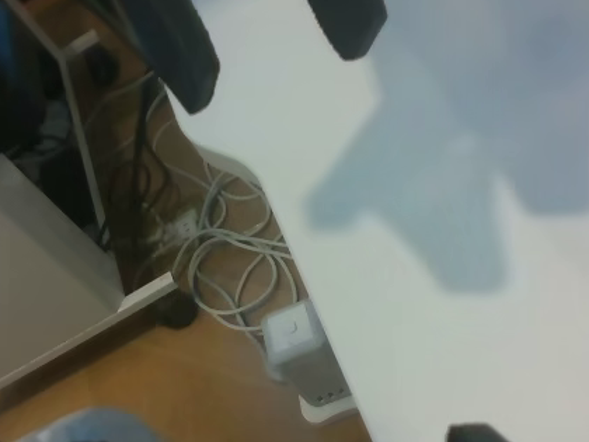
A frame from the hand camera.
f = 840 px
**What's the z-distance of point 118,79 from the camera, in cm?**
137.5 centimeters

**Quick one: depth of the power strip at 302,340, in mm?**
823 millimeters

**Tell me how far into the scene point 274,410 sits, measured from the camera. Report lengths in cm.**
92.8 centimeters

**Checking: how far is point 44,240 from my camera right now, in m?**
0.910 meters

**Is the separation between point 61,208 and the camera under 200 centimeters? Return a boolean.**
true

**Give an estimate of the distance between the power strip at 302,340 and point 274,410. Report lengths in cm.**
14.3 centimeters

